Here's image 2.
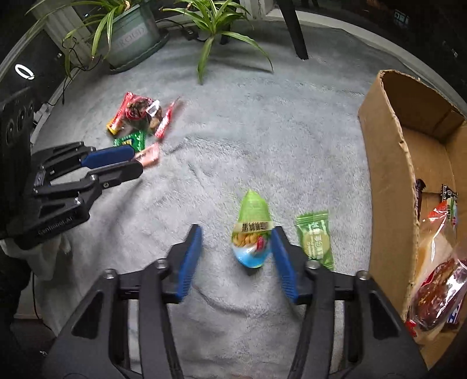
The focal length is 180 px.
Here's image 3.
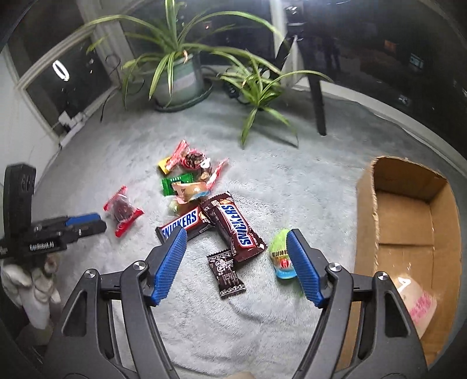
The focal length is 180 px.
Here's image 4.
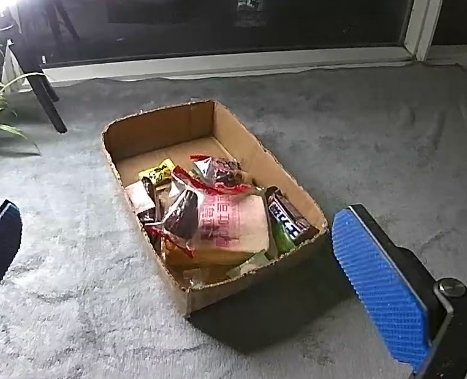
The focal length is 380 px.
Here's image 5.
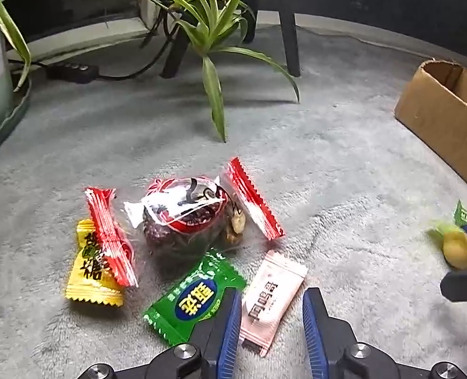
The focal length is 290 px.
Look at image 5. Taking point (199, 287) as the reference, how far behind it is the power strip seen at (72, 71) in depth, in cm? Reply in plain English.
12.5 cm.

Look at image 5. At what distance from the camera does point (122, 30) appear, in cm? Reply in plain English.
Around 30.7 cm.

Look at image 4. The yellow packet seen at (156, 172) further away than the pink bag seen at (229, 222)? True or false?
True

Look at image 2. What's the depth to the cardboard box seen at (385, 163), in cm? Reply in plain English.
9.1 cm or so.

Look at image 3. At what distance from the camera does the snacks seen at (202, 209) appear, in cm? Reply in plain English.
Roughly 20.8 cm from the viewpoint.

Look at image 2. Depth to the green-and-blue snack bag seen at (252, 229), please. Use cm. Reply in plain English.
10.3 cm, roughly.

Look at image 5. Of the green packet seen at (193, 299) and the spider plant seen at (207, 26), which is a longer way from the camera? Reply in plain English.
The spider plant.

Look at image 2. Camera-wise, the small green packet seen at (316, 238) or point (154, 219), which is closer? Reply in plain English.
The small green packet seen at (316, 238) is the nearer one.

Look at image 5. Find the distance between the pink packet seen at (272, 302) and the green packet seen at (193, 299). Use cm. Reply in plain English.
Roughly 3.6 cm.

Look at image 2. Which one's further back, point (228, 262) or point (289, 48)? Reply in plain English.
The farther one is point (289, 48).

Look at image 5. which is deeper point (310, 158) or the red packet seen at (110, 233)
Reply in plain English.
I think point (310, 158).

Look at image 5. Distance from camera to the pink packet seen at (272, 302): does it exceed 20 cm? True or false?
False

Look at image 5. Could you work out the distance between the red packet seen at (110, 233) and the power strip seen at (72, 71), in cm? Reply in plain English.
Best guess: 21.5 cm.

